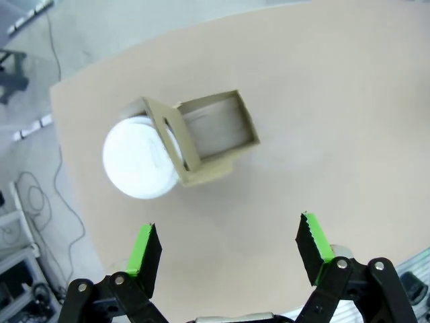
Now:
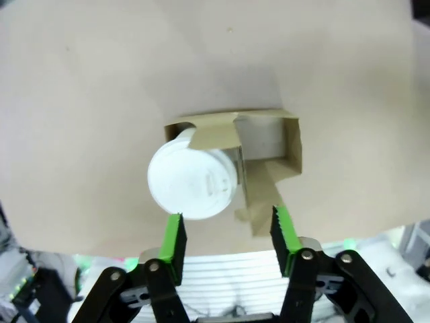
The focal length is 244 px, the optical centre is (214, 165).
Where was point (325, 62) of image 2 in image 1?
[421, 101]
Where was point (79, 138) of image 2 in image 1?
[242, 205]
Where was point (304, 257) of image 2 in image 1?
on the gripper
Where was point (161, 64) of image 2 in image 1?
[319, 123]
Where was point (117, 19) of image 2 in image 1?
[267, 81]
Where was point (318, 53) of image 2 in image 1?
[416, 95]
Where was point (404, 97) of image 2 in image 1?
out of view
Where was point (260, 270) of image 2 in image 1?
hidden
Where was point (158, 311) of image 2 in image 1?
on the gripper
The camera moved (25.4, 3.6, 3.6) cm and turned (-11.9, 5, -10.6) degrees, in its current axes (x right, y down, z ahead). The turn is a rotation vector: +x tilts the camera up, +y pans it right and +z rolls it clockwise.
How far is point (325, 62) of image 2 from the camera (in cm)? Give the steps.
Same point in image 1: (421, 101)
Lens distortion: too large to triangulate
Depth ≈ 35.5 cm
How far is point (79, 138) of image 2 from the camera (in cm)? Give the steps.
Same point in image 1: (242, 205)
Lens distortion: too large to triangulate
Depth ≈ 40.1 cm
